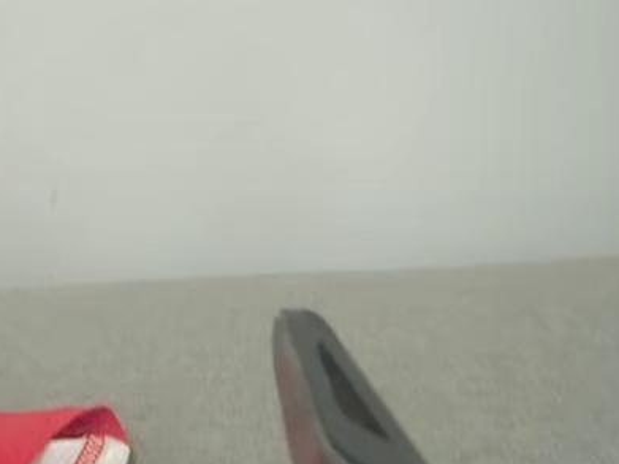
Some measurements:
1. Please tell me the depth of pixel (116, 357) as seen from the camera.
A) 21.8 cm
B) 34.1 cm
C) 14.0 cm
B
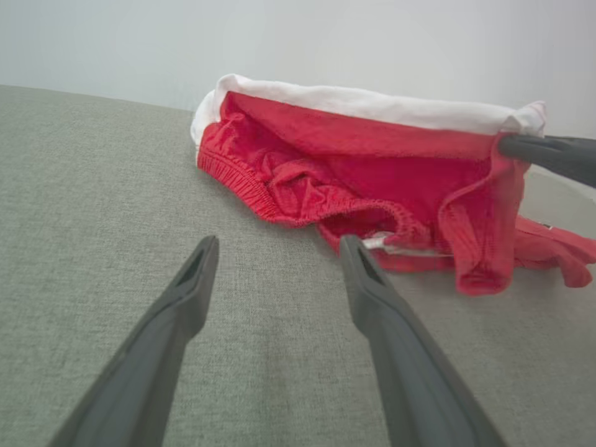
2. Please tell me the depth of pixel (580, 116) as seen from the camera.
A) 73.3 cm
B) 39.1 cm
A
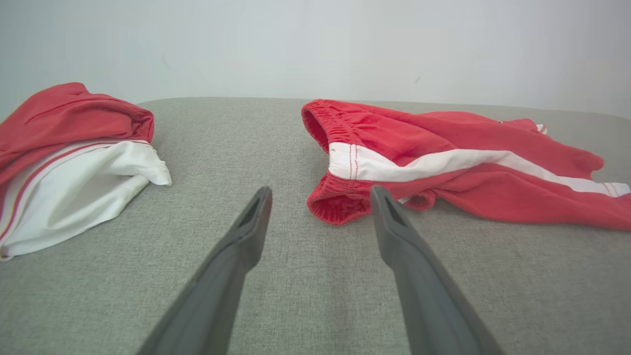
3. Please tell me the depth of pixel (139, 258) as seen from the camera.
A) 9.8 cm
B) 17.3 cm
B
